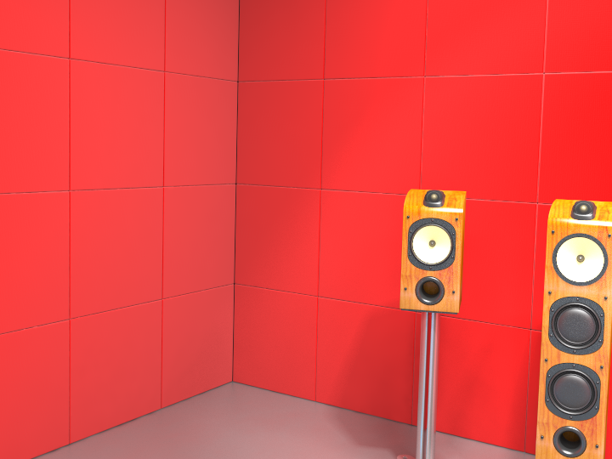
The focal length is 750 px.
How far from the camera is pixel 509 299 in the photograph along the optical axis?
118 inches

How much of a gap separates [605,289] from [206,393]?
2046mm

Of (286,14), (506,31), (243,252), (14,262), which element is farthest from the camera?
(243,252)

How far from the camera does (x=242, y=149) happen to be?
3693 millimetres

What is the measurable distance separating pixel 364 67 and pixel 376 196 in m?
0.57

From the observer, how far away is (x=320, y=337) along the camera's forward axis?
3520 mm

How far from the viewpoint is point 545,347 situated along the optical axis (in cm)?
236

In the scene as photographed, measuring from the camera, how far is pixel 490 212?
3009 mm

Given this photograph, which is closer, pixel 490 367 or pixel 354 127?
pixel 490 367

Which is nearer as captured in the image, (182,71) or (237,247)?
(182,71)

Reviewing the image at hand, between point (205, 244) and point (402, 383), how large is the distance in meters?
1.12

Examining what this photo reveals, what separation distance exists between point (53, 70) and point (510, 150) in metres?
1.77

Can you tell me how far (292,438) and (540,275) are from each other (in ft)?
3.93

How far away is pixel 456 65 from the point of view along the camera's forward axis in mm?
3042

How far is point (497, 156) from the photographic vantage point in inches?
117

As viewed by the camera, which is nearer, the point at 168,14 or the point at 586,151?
the point at 586,151

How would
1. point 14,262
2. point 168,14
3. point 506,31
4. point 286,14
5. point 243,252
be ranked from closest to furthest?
1. point 14,262
2. point 506,31
3. point 168,14
4. point 286,14
5. point 243,252

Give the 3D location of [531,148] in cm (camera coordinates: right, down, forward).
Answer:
(88, -32, 289)

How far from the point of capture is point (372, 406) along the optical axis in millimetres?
3392

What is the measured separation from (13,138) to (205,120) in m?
1.01

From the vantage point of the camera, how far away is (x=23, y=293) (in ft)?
9.12

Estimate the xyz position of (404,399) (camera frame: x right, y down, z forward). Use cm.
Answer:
(43, 74, 330)

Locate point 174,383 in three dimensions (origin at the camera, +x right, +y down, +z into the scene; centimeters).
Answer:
(-60, 71, 349)
